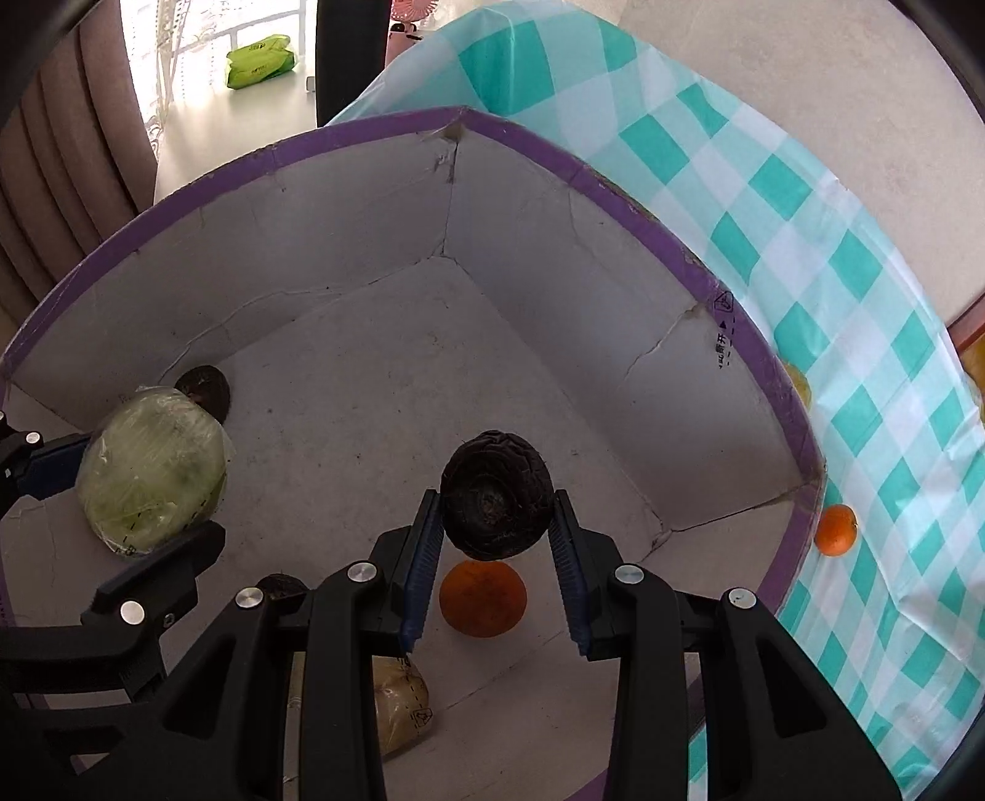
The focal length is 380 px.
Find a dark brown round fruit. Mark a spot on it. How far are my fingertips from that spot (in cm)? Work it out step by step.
Where the fingertips would meet: at (498, 514), depth ≈ 12.9 cm
Dark brown round fruit: at (497, 490), depth ≈ 10.9 cm
Ahead = object depth - fingertip depth = 10.9 - 12.9 = -2.0 cm
Right of the fingertips ≈ 0.0 cm
Down from the fingertips ≈ -1.3 cm
Total distance = sqrt(ahead^2 + right^2 + down^2) = sqrt((-2.0)^2 + 0.0^2 + (-1.3)^2) = 2.4 cm
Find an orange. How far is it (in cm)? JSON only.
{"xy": [480, 596], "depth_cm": 14.3}
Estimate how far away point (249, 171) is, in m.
0.123
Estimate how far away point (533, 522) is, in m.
0.106
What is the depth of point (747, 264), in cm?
27.6
